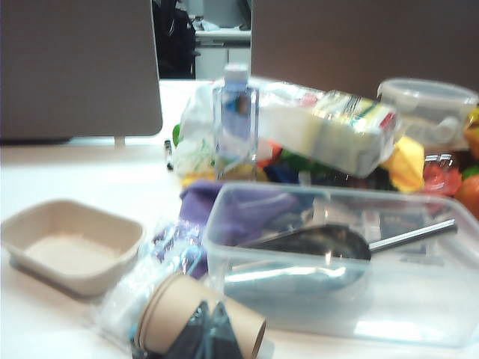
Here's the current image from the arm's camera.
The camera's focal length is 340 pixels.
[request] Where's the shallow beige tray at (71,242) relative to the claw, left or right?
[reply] left
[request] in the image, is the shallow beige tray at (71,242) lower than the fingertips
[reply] no
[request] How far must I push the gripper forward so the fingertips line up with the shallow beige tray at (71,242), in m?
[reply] 0.303 metres
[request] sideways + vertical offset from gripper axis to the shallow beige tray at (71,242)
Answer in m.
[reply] left by 0.234 metres and down by 0.224 metres
